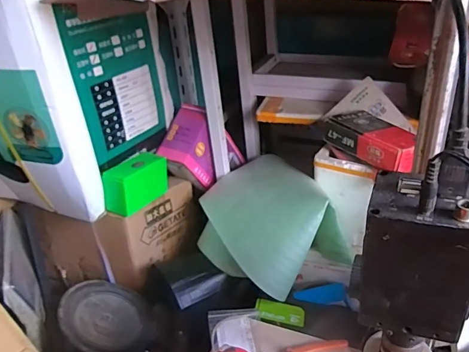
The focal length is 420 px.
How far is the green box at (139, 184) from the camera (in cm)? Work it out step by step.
Edge pixels: (102, 184), (168, 184)
Real span ≈ 15.7 cm
Span in pixels = 168 − 102 = 66 px
Depth = focal length × real span / span in pixels = 420 × 15.7 / 66 = 99.9 cm
